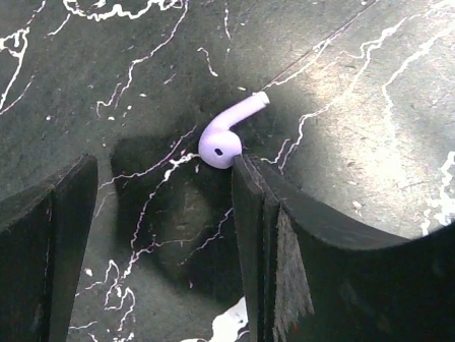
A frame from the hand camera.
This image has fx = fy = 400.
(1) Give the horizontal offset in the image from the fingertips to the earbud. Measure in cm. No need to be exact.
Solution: 2 cm right
